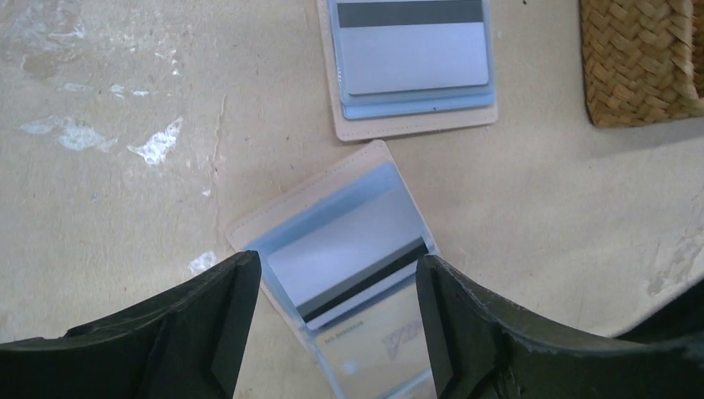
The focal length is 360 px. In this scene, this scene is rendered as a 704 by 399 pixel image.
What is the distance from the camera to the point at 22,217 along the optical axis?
18.4cm

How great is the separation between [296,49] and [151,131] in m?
0.089

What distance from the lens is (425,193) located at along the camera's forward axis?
0.227 metres

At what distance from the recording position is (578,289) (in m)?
0.261

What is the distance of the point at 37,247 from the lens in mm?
187

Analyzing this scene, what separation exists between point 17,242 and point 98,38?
4.43 inches

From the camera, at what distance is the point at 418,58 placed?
203 millimetres

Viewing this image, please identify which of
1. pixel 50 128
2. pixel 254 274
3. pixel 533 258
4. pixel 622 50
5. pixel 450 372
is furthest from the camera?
pixel 533 258

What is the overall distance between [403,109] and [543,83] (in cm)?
10.2

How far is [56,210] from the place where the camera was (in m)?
0.186

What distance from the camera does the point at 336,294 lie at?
8.40 inches

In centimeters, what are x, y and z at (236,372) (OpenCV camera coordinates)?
(-3.9, 5.8, 11.9)

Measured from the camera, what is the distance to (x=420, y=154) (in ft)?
0.730

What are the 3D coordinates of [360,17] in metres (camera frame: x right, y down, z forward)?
(0.005, -0.098, 0.195)

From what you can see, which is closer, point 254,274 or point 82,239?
point 254,274

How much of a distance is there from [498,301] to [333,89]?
15.0cm

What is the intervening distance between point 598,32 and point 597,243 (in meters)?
0.144

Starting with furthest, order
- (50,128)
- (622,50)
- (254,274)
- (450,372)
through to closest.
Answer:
1. (622,50)
2. (50,128)
3. (254,274)
4. (450,372)

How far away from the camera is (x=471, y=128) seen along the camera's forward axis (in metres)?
0.228

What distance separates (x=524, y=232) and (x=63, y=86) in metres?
0.282

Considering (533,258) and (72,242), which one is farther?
(533,258)

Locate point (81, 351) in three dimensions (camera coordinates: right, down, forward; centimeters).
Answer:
(-3.9, 2.2, 5.2)

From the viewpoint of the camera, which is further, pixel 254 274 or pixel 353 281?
pixel 353 281
